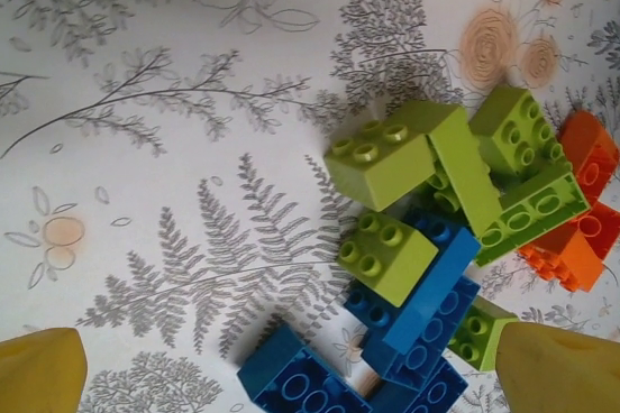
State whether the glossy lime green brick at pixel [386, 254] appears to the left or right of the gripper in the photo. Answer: Right.
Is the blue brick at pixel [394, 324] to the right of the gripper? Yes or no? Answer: Yes.
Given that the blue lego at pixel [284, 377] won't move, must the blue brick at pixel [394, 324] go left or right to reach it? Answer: Left.
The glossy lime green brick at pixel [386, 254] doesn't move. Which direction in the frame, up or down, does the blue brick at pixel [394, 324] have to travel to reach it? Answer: Up.
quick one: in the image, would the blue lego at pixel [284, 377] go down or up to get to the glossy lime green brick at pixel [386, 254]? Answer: Up.
